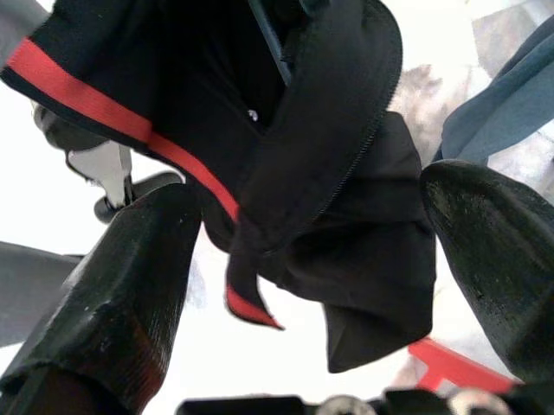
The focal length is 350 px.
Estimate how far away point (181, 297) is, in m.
0.083
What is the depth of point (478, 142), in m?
0.574
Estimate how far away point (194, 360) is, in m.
0.668
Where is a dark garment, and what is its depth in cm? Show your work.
Position in the image: (514, 107)
Edge pixels: (491, 84), (536, 130)
Size in the image = sqrt((536 - 491)^2 + (130 - 84)^2) = 64 px
Physical size ≈ 9.4 cm
Distance = focal length * physical size / size in the image = 350 * 9.4 / 64 = 51.4 cm
